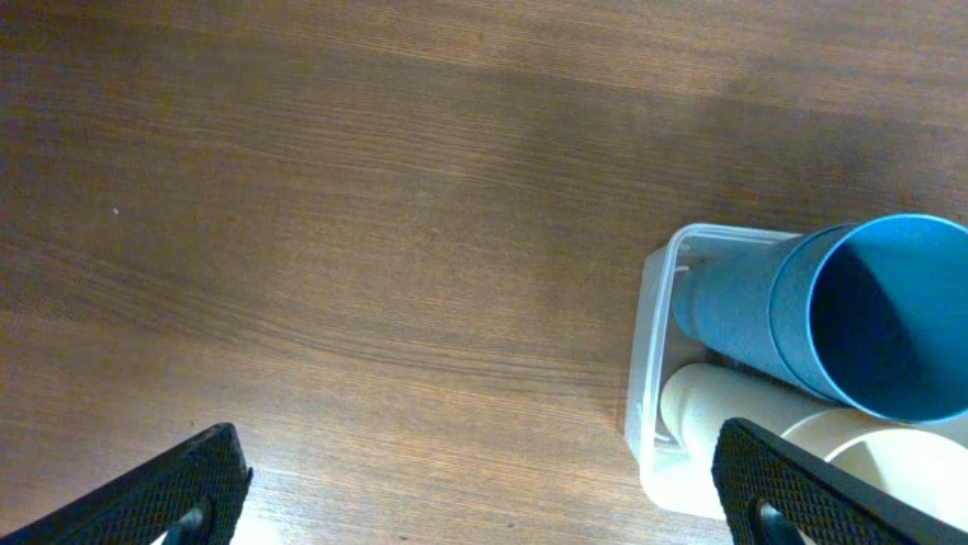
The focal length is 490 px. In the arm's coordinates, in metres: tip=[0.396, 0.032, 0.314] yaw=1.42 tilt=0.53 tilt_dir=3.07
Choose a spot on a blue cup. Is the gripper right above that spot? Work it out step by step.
Blue cup: at (835, 309)
Spot straight below the gripper: (500, 342)
Error right in the picture ≈ 0.205 m
Error up in the picture ≈ 0.029 m
Picture right, in the arm's axes = (cos(yaw), sin(yaw)) = (cos(1.42), sin(1.42)) = (0.150, 0.989)
Picture up, in the arm's axes = (-sin(yaw), cos(yaw)) = (-0.989, 0.150)
Move = error right · picture right + error up · picture up = 0.205 · (0.150, 0.989) + 0.029 · (-0.989, 0.150) = (0.002, 0.207) m
New position = tip + move = (0.396, 0.032) + (0.002, 0.207) = (0.398, 0.239) m
Length of the move = √(0.002² + 0.207²) = 0.207 m
Lined up (within 0.02 m)? 0.207 ≥ 0.02, so no
